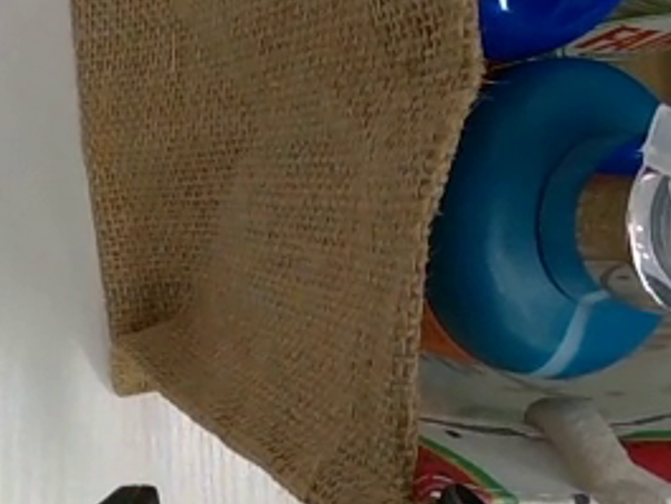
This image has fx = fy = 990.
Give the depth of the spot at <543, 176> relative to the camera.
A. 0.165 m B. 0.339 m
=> A
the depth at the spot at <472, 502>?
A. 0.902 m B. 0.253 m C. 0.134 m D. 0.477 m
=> C
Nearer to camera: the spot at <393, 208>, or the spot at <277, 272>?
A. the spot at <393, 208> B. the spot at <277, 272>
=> A
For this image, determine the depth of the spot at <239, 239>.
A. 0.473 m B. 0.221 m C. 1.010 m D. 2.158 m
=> B
